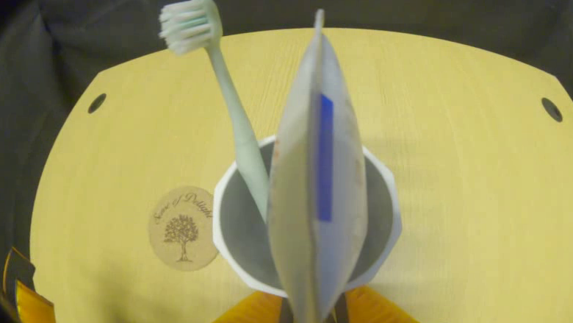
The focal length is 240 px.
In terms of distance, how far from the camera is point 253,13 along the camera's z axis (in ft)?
1.212

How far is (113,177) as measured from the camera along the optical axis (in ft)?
0.802

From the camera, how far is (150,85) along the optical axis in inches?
12.20

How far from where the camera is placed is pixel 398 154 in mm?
195

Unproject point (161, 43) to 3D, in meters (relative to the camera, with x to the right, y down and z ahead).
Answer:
(-0.328, -0.344, 0.468)

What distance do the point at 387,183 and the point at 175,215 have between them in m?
0.195

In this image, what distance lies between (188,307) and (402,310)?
0.187 metres

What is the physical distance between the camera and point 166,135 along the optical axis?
0.831 ft

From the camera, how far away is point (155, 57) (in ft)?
1.164

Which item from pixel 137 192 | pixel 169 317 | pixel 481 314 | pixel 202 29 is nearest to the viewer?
pixel 202 29

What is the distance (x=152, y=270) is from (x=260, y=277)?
17.4cm

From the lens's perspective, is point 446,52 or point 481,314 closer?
point 481,314

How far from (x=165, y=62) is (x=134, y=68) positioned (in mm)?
100

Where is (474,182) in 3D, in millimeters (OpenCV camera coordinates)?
(175, 20, 168)

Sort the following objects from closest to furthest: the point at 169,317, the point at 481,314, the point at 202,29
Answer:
the point at 202,29 < the point at 481,314 < the point at 169,317

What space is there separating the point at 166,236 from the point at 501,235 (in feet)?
1.062

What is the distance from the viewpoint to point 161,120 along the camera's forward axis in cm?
26.7

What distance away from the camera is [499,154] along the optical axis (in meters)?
0.173

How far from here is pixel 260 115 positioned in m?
0.241

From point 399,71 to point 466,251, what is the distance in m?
0.233

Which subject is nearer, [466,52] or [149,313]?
[149,313]

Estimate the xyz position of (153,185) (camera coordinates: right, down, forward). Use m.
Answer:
(-0.145, 0.027, 0.226)

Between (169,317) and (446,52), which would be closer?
(169,317)
